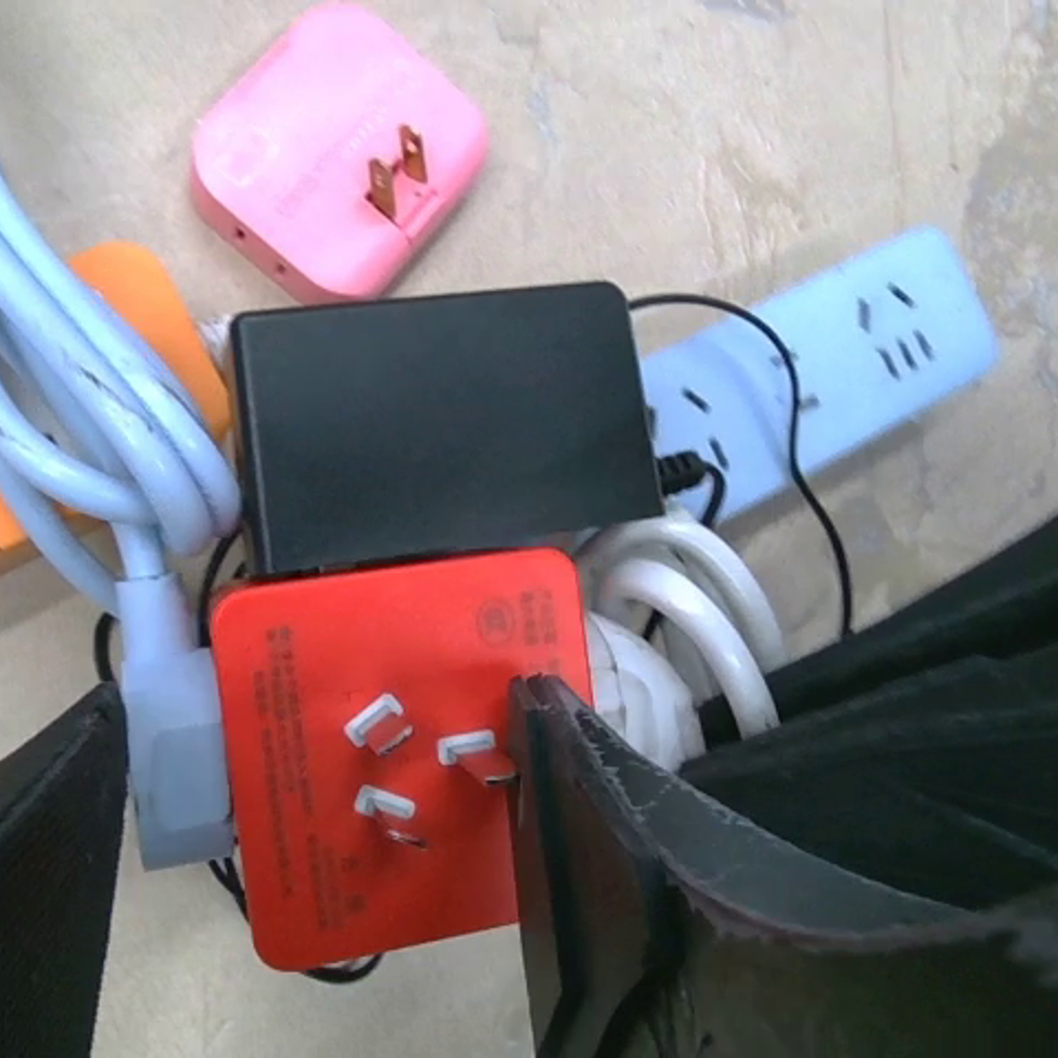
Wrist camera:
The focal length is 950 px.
Query: Tracing a straight line with your finger from the light blue power strip at (887,329) toward the red square plug at (373,660), do you move right or left?
Result: left
Query: If a sideways scanning beam hits the light blue power strip at (887,329) after the red square plug at (373,660), is it travelling toward the right or left?
Result: right
Query: If a sensor reports each object's distance from the lens in meters, which reading would be higher, the light blue power strip at (887,329) or the black adapter at (437,413)?
Result: the light blue power strip
Query: To blur out the pink adapter at (340,142) for privacy, which half of the image should I blur, left or right?
Result: left
Query: Starting at the camera, which would the arm touch after the shorter straight move, the red square plug at (373,660) or the light blue power strip at (887,329)?
Result: the red square plug
